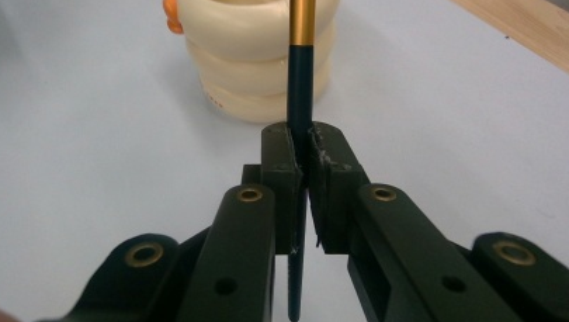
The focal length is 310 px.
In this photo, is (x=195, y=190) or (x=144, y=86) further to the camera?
(x=144, y=86)

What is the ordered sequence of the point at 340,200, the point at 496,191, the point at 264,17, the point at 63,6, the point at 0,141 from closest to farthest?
the point at 340,200 < the point at 264,17 < the point at 496,191 < the point at 0,141 < the point at 63,6

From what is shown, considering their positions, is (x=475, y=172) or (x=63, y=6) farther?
(x=63, y=6)

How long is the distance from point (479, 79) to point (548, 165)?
3.23 inches

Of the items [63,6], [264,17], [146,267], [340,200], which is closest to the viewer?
[146,267]

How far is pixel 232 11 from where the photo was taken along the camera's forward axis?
0.154 meters

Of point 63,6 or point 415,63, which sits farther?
point 63,6

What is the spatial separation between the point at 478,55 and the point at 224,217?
0.930ft

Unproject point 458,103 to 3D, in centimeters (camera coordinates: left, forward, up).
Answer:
(-13.7, 24.0, 4.5)

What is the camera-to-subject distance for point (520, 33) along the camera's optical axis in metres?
0.296

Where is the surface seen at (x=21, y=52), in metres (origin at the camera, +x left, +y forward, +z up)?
(0.246, 0.282, 0.102)

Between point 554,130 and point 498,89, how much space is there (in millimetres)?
48

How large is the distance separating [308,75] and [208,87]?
156 mm

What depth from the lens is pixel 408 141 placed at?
227 millimetres

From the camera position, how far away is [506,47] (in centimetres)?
26.4

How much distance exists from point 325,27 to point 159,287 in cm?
16.6

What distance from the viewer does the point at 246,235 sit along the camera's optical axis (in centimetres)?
6.1

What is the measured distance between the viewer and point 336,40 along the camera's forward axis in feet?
0.898

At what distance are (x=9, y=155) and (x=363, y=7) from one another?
0.327m

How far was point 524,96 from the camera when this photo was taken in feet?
0.791

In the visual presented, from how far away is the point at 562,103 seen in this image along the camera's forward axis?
237 mm

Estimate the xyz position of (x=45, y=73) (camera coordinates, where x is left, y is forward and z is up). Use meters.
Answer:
(0.214, 0.270, 0.078)

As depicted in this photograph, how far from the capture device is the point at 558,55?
0.282m
